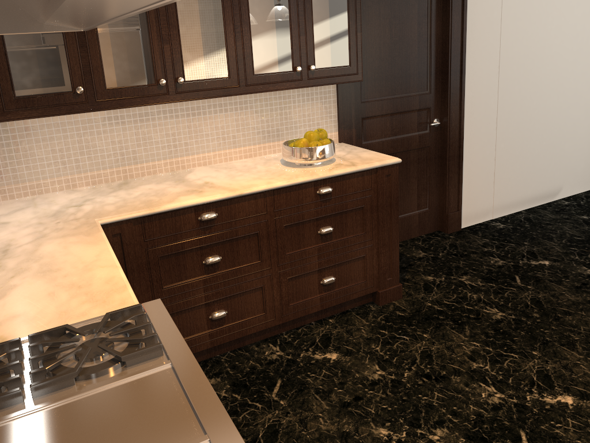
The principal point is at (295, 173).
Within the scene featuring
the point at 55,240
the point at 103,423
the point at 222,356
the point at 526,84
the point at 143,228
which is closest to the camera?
the point at 103,423

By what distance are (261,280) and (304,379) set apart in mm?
538

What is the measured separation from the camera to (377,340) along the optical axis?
9.13 feet

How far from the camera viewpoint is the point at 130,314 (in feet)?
4.57

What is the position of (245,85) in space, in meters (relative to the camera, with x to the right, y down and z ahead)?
(-0.27, -0.48, 2.77)

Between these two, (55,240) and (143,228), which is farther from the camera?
(143,228)

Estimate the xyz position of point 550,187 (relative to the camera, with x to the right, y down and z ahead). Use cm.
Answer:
(236, 13, 470)

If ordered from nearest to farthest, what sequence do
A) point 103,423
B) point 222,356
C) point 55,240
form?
point 103,423 < point 55,240 < point 222,356

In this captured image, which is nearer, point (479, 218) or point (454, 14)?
point (454, 14)

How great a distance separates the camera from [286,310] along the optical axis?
2.83 meters

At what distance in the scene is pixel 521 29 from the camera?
13.5ft

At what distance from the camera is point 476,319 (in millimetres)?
2926

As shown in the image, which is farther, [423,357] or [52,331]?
[423,357]

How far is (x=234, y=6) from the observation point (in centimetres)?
265

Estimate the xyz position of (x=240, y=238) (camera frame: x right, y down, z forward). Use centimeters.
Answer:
(-28, 33, 261)

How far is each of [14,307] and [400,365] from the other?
1.82m

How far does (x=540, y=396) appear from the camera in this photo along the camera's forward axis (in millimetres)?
2292

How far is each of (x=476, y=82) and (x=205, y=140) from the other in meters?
2.25

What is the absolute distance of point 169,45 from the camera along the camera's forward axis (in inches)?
99.9

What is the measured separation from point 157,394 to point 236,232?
1.50 metres

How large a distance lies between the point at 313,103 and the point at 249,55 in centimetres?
72

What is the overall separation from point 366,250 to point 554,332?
1.09 meters

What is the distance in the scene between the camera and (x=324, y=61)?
2975 mm
